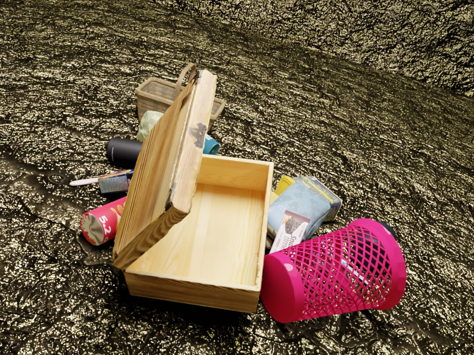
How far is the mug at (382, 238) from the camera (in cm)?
115.9
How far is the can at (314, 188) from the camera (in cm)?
128.0
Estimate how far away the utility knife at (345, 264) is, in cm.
114.0
